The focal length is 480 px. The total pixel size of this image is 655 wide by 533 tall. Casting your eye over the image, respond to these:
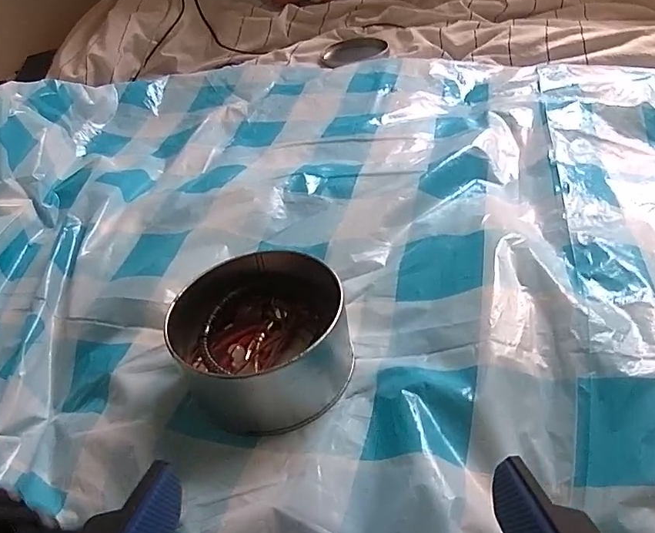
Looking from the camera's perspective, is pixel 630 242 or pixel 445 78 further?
pixel 445 78

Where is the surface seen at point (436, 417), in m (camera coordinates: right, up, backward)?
(0.052, -0.070, -0.212)

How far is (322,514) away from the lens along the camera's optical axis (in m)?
0.188

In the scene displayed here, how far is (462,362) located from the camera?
23.2 cm

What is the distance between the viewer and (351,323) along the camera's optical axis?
0.937 feet

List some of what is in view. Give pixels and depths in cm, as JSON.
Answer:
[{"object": "round tin lid", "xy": [355, 52], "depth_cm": 66.7}, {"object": "blue-and-white checked plastic sheet", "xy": [605, 306], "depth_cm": 23.3}]

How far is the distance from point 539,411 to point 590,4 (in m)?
0.793

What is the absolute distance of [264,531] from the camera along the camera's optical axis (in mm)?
189

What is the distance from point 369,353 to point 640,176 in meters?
0.282

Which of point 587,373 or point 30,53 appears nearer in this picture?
point 587,373

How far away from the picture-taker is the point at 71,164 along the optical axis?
0.525m

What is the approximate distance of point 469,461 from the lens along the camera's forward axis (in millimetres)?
193

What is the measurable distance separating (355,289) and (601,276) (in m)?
0.156

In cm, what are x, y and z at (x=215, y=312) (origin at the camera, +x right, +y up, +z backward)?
(-6.7, -2.6, -27.9)

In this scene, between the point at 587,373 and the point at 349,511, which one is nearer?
the point at 349,511

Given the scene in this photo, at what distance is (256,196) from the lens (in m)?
0.389

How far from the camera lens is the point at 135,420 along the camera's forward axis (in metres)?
0.253

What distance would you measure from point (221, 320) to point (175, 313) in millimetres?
32
